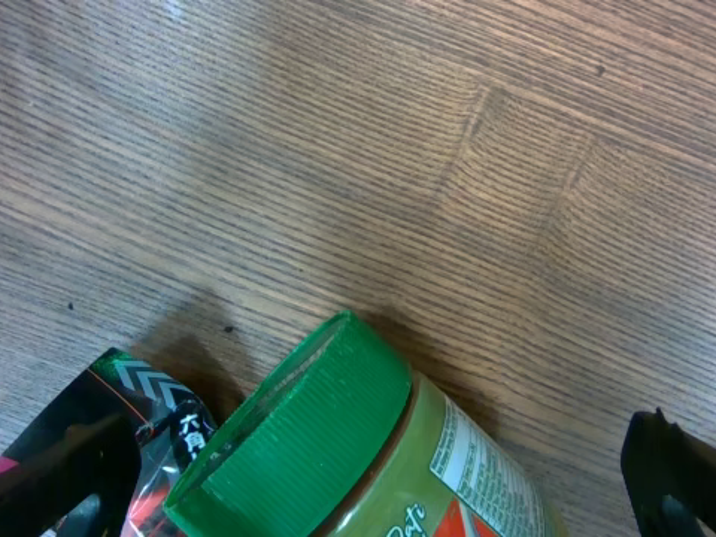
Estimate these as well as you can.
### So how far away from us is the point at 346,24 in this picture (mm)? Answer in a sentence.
In this image, the depth of the point at 346,24 is roughly 150 millimeters.

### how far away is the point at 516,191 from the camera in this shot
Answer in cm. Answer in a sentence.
The distance from the camera to the point at 516,191 is 15.4 centimeters.

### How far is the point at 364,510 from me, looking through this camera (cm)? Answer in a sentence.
In this image, the depth of the point at 364,510 is roughly 9.7 centimeters.

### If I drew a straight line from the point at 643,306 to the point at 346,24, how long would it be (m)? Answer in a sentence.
Between the point at 643,306 and the point at 346,24, the distance is 0.133 meters.

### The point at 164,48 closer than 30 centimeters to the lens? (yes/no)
Yes.

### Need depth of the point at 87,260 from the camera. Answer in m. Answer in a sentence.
Seen from the camera, the point at 87,260 lies at a depth of 0.160 meters.

